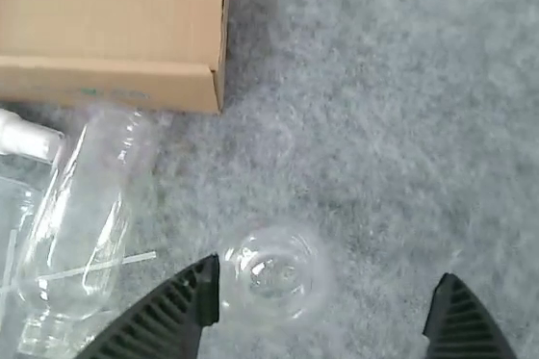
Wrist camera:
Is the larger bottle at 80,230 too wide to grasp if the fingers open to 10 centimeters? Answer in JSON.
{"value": false}
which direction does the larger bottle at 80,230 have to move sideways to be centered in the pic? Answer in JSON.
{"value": "right"}
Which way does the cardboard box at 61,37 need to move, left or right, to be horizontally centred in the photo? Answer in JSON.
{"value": "right"}
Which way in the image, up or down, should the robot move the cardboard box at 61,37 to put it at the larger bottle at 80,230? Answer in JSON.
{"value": "down"}
